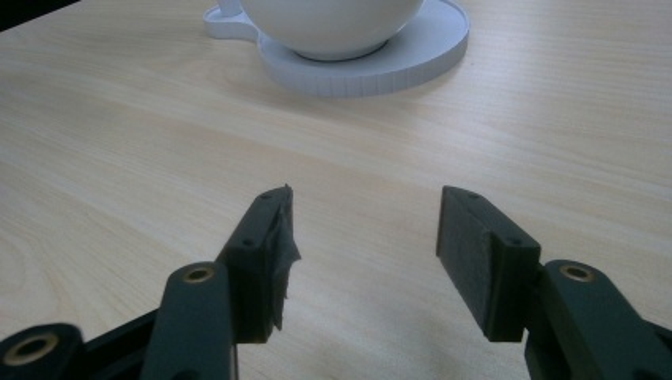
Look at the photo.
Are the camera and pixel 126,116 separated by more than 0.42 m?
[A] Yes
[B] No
B
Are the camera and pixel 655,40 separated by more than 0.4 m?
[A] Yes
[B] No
B
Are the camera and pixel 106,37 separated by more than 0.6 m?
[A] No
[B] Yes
A
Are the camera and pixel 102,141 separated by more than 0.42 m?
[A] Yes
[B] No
B
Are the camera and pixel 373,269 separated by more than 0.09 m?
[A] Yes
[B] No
A
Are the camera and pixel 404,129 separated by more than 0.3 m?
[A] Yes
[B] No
B
